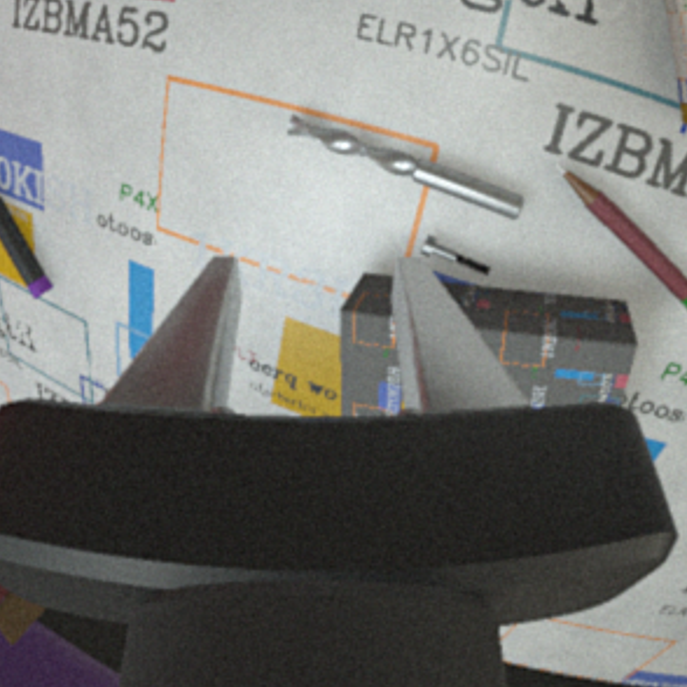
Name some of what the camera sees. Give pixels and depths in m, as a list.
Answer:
- pencil (636,241): 0.220 m
- bolt (452,255): 0.253 m
- marker (681,19): 0.163 m

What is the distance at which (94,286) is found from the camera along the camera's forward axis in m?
0.350

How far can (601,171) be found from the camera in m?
0.218

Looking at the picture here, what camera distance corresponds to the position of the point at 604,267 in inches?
9.46

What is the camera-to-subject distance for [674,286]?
0.225 metres

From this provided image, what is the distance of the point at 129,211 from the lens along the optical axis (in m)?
0.307

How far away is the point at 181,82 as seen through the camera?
25.3 cm

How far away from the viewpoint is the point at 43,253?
352 millimetres

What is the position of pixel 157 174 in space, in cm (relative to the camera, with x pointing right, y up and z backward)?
(-10.2, 9.1, -28.7)

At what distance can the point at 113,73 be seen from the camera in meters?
0.262

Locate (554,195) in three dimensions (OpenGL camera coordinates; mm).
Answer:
(94, 62, -230)
